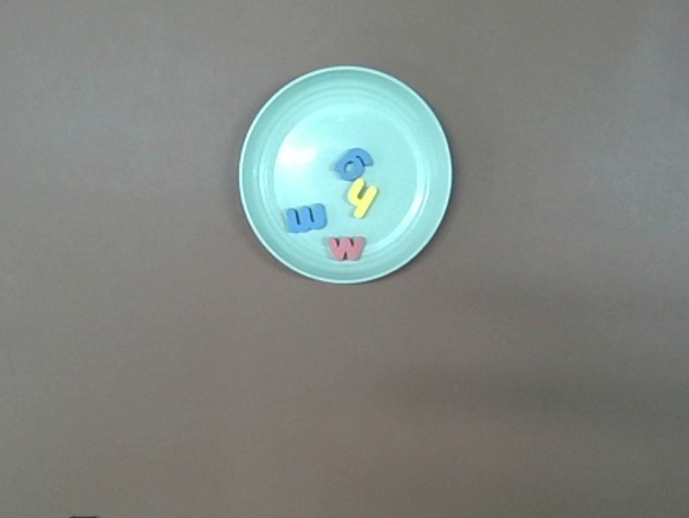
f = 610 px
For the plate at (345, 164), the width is 0.199 m.
